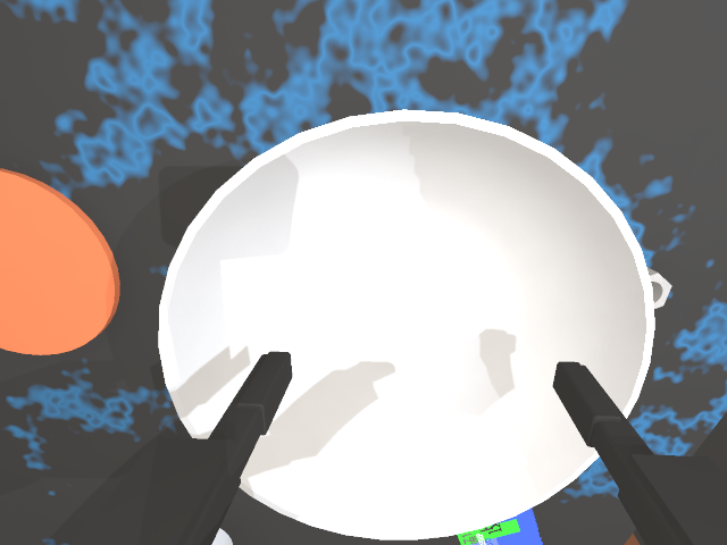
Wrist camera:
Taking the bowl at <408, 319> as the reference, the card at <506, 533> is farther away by 0.06 meters.
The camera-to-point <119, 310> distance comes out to 0.21 meters.
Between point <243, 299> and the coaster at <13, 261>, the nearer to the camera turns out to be point <243, 299>.
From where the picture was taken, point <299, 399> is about 0.20 meters away.
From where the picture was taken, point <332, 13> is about 0.15 meters away.
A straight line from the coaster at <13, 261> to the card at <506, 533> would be 0.33 meters long.
